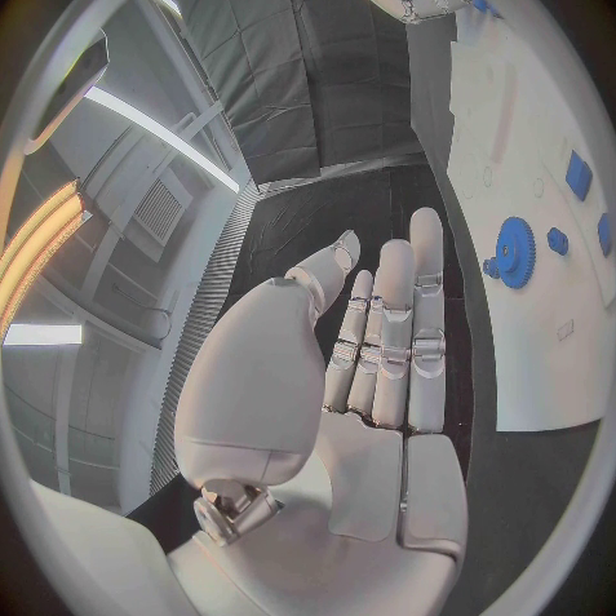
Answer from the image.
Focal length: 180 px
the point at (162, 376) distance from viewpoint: 110cm
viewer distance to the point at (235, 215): 155cm
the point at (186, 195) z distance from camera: 176cm
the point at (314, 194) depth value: 116cm
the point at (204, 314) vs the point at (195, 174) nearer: the point at (204, 314)
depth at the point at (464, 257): 22cm
